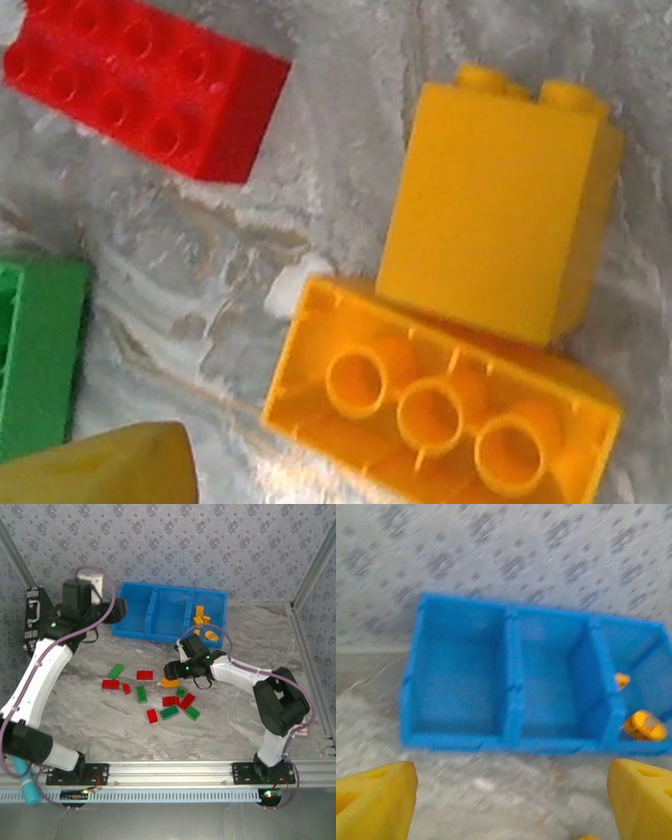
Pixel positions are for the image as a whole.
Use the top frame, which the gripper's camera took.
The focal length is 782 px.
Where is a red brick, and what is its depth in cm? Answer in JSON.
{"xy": [148, 72], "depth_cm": 17.2}
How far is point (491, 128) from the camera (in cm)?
13.1
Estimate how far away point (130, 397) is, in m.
0.192
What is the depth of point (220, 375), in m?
0.183
